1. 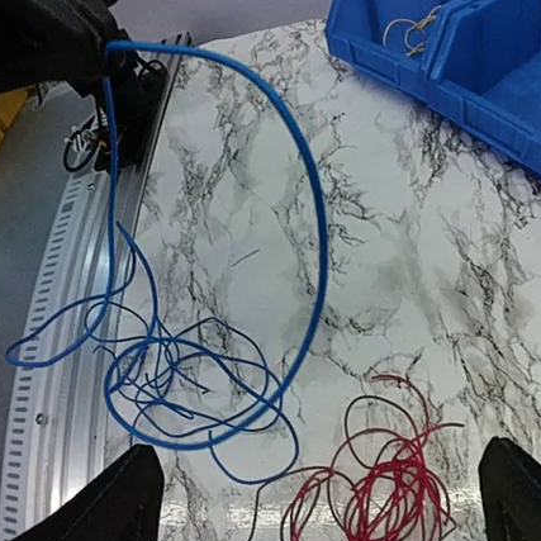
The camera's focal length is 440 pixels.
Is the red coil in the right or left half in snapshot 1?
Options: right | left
right
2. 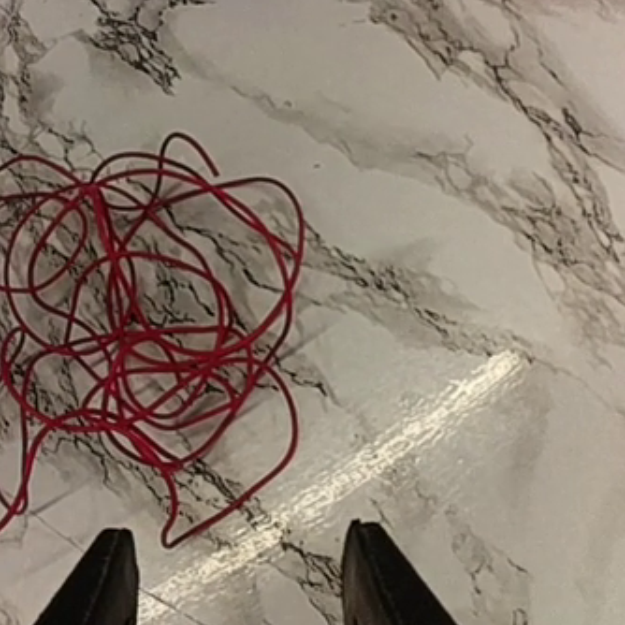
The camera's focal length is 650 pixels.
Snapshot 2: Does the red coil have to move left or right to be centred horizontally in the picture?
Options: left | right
right
